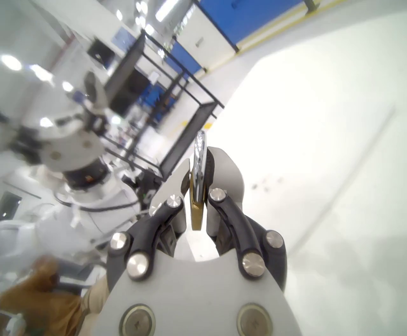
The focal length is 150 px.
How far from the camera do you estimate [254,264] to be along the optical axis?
63 millimetres

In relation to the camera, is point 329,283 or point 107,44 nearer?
point 329,283

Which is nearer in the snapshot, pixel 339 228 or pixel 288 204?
pixel 339 228

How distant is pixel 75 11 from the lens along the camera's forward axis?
2.46 m

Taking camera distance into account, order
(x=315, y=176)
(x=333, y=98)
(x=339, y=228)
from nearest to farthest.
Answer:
(x=339, y=228), (x=315, y=176), (x=333, y=98)

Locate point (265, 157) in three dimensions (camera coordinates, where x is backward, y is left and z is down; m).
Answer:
(-0.287, -0.117, -0.007)

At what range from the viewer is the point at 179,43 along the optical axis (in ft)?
11.33

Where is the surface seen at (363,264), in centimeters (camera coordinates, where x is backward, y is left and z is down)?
(-12.8, -15.0, 9.7)

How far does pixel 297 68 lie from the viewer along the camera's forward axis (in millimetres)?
347

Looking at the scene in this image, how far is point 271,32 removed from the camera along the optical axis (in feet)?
6.79

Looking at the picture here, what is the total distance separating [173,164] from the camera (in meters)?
1.29

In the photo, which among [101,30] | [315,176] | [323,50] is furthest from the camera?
[101,30]

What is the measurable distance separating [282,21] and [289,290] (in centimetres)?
291.8

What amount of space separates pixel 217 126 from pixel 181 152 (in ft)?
2.66

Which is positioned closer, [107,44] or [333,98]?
[333,98]

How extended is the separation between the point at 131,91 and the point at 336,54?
4.51 meters

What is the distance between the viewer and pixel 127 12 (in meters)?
3.62

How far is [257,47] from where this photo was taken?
223.0cm

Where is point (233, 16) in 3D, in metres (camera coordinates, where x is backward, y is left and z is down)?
(-2.268, -0.465, -2.242)

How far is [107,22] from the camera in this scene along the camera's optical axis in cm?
278.8

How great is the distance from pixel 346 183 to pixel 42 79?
5.84m

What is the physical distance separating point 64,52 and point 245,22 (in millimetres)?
4468

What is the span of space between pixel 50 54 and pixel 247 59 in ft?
15.09
